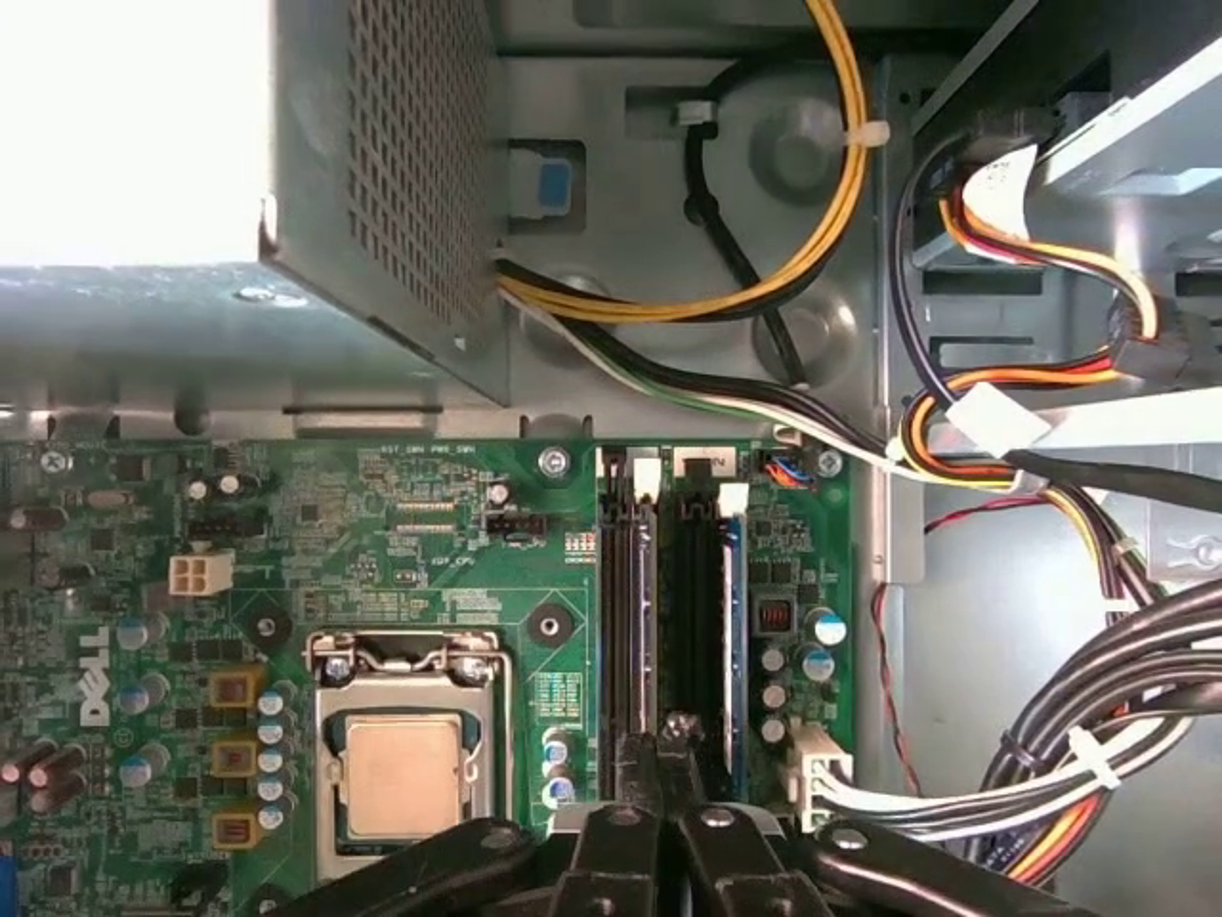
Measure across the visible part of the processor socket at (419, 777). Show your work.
Physical size ≈ 3.1 cm
Endpoints: (342, 777), (464, 777)
Size in the image = 464 − 342 = 122 px
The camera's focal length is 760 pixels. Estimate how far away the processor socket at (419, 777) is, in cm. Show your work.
Distance from the camera = focal length × physical size / size in the image = 760 × 3.1 / 122 = 19.3 cm
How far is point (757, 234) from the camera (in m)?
0.210
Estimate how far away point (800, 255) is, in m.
0.166
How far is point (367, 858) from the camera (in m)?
0.193
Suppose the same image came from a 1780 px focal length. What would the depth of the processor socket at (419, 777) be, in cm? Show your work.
Distance from the camera = focal length × physical size / size in the image = 1780 × 3.1 / 122 = 45.2 cm
